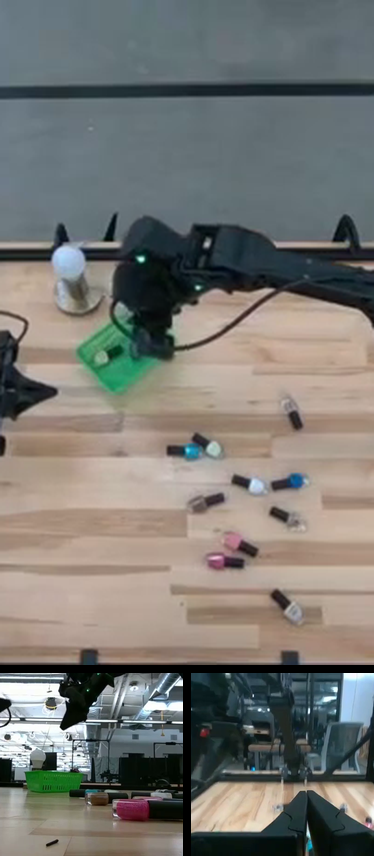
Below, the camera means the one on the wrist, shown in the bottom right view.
Please report the distance between the lens and the desk at pixel (246, 802). Use centimetres. Tell me briefly.
Answer: It's about 57.3cm away.
Tell me the depth offset from the point at (301, 789) to the point at (344, 716). Use centimetres. Tell me briefly.
Answer: 284.3cm.
Let me check the distance from the point at (301, 789) to the desk at pixel (246, 802). Use centimetres. Tell me briefly.
Answer: Looks like 23.0cm.
what depth is the point at (234, 811) at
Use centimetres. Tell me briefly.
Answer: Close to 51.7cm.
